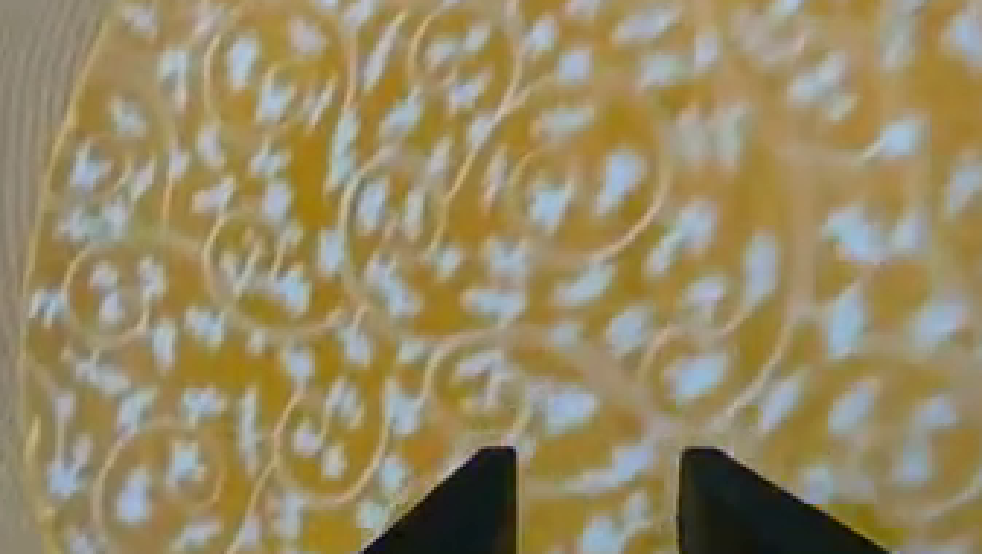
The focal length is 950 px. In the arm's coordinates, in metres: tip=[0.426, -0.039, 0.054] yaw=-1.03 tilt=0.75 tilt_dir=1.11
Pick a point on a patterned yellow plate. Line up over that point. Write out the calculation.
Patterned yellow plate: pixel (639, 129)
Where the gripper would land: (703, 527)
Error right in the image ≈ -0.006 m
Error up in the image ≈ 0.069 m
Image right, in the arm's axes = (cos(yaw), sin(yaw)) = (cos(-1.03), sin(-1.03)) = (0.515, -0.857)
Image up, in the arm's axes = (-sin(yaw), cos(yaw)) = (0.857, 0.515)
Move = error right × image right + error up × image up = -0.006 × (0.515, -0.857) + 0.069 × (0.857, 0.515) = (0.056, 0.041) m
New position = tip + move = (0.426, -0.039) + (0.056, 0.041) = (0.482, 0.002) m
Length of the move = √(0.056² + 0.041²) = 0.069 m
Lined up before the move (within 0.02 m)? 0.069 ≥ 0.02, so no
